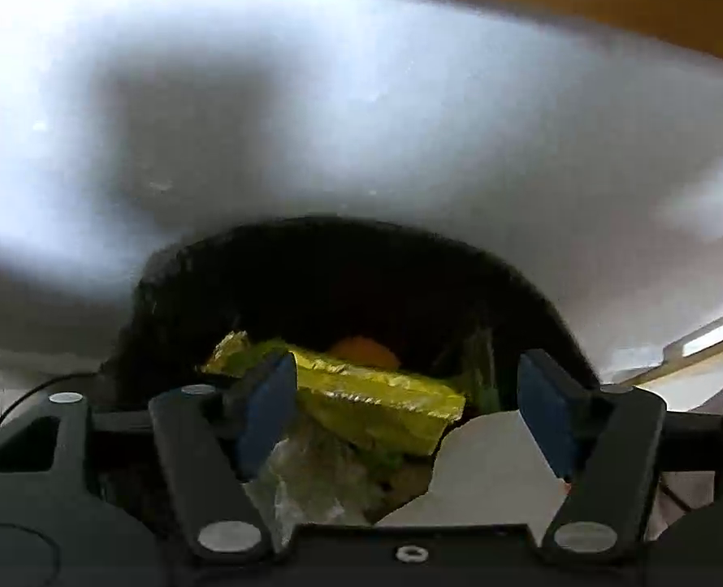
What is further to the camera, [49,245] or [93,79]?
[49,245]

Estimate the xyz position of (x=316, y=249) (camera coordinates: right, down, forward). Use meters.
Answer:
(-0.026, -0.025, 0.345)

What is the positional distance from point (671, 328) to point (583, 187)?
13.38 inches

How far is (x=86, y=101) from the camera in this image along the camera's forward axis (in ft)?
0.773

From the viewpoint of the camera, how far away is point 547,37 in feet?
0.730

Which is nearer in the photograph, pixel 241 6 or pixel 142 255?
pixel 241 6

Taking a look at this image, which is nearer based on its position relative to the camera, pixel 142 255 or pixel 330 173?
pixel 330 173

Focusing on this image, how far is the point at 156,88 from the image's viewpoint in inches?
9.20

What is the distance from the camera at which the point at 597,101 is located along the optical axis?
0.851ft

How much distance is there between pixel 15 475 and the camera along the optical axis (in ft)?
0.232

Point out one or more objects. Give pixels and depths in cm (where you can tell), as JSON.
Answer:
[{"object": "black trash bin", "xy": [333, 242], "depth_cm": 34.2}, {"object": "yellow wrapper", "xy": [370, 385]}, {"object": "white carton", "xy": [496, 473]}]

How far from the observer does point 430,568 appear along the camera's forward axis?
0.060 metres

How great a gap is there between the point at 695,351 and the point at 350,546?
2.220 feet

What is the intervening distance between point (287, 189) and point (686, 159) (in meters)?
0.224

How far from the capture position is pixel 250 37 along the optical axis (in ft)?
0.703

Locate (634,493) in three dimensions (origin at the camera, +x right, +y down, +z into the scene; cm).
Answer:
(3.3, 2.6, 6.8)

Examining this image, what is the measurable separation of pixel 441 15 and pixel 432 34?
10 millimetres

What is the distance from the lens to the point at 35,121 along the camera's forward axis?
0.242 m
